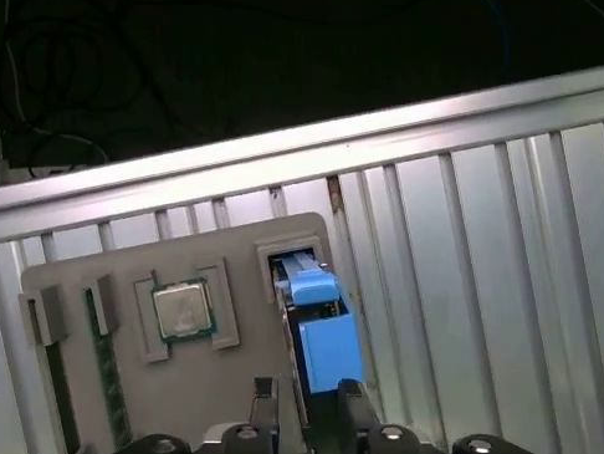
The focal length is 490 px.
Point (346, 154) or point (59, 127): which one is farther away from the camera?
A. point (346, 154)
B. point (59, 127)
B.
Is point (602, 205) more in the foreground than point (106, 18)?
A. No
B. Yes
B.
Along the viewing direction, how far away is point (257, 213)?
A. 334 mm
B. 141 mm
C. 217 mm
A.
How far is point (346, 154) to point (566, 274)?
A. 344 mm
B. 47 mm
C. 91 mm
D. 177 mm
D.
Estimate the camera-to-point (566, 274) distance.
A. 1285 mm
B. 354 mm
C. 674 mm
B.
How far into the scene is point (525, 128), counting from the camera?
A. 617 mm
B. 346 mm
B.
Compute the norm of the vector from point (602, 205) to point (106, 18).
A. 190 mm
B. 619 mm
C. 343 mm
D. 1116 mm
D.
